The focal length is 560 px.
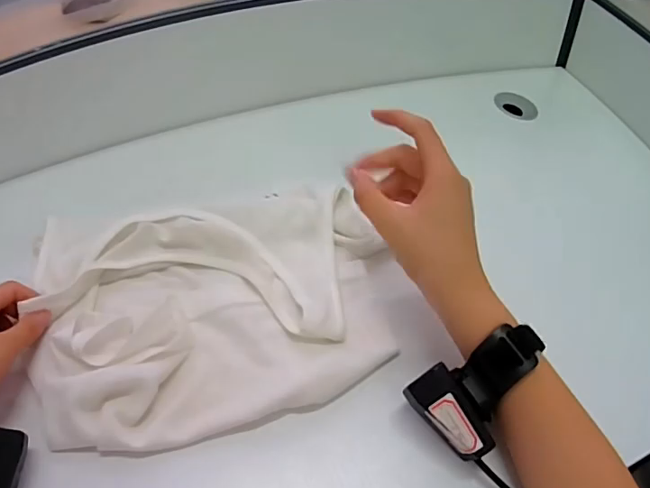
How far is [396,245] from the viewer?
38.5 cm

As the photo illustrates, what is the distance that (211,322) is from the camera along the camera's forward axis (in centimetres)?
42.3

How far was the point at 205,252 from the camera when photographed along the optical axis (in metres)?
0.456

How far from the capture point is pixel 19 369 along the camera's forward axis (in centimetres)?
38.1

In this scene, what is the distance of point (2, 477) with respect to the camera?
0.977 ft

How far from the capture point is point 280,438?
1.209 ft

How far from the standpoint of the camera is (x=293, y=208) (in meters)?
0.495

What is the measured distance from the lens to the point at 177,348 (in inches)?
15.59

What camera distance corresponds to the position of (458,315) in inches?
14.34
